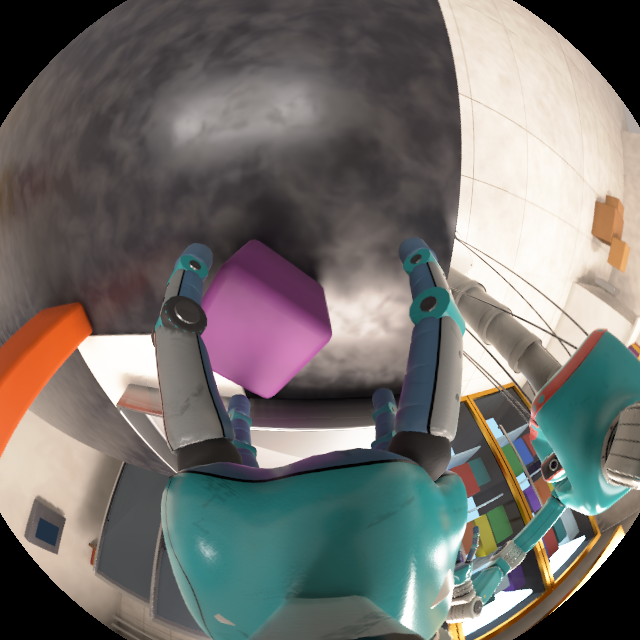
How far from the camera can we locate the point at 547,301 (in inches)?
54.76

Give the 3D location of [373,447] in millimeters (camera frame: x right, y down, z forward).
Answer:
(29, 70, 108)

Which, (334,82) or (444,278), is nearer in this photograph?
(444,278)

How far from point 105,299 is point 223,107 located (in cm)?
24.6

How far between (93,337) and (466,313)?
3.139ft

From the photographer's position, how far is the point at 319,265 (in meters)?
0.192

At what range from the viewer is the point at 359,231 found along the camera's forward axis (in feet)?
0.584

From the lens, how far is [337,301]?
8.30 inches

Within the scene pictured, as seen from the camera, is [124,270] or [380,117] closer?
[380,117]

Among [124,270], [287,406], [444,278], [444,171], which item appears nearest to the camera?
[444,278]

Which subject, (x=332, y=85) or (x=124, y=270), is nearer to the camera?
(x=332, y=85)

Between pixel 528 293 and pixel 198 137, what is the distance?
2.236 metres

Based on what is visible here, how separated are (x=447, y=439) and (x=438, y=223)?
19.5cm

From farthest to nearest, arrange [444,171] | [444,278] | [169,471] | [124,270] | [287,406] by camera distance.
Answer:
1. [169,471]
2. [287,406]
3. [124,270]
4. [444,171]
5. [444,278]

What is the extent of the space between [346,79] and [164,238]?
0.211 metres

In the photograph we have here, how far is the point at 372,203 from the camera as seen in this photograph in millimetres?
166

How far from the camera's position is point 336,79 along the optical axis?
0.106 m

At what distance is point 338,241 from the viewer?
18.2 cm

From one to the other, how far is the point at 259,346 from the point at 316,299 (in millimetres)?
52

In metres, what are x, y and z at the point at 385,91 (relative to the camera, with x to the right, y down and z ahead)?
(0.054, -0.189, 0.111)

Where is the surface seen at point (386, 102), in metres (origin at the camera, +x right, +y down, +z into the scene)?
(0.055, -0.179, 0.117)

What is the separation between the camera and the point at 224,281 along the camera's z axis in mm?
111

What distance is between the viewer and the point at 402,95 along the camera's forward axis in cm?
11.2
